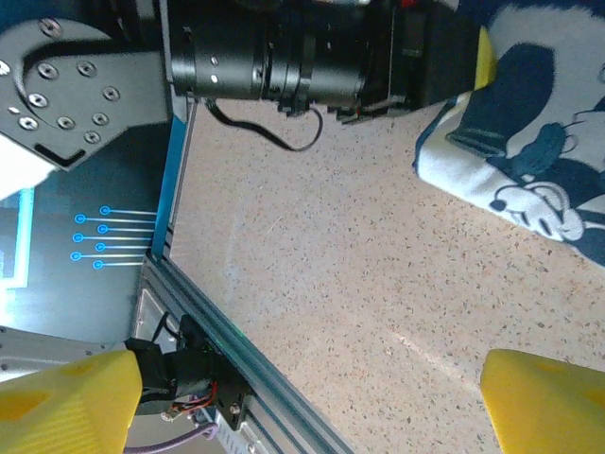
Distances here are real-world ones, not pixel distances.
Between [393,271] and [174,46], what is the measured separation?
0.243 meters

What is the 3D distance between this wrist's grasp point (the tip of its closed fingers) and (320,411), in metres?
0.330

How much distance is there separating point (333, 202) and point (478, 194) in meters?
0.163

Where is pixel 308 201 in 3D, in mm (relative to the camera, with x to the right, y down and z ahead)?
(5, -32, 407)

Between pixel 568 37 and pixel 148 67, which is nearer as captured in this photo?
pixel 148 67

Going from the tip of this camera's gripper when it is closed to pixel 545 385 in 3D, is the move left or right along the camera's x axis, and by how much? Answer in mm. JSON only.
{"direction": "right", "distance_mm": 45}

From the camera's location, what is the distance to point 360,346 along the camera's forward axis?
0.350 m

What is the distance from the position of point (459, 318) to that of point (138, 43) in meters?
0.271

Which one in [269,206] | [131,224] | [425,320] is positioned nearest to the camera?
[425,320]

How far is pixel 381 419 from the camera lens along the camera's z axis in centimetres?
33.0

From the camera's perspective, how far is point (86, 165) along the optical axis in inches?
25.06

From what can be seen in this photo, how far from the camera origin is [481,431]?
267mm

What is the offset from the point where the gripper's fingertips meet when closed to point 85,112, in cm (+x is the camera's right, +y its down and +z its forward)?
(-9.5, -8.6, 6.4)

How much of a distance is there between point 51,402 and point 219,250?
0.482m

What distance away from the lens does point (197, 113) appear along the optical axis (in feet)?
1.988

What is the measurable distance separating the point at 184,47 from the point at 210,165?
0.413 metres

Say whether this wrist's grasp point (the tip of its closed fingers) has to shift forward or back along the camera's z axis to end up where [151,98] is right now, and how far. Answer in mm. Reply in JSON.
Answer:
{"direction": "forward", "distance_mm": 72}

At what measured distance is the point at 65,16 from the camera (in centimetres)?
14.6

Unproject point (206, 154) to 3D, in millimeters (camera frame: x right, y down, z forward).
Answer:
(-152, -119, 578)

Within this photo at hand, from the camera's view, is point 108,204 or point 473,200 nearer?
point 473,200

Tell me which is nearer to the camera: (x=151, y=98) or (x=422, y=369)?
(x=151, y=98)

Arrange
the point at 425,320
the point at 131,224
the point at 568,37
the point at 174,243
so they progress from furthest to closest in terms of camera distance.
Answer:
the point at 131,224, the point at 174,243, the point at 425,320, the point at 568,37

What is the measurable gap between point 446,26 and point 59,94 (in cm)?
19.1

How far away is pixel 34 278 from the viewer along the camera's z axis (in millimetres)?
643

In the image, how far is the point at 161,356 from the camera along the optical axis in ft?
1.581

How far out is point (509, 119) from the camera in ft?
0.728

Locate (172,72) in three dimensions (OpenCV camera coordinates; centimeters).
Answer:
(-6.1, -7.3, 17.0)
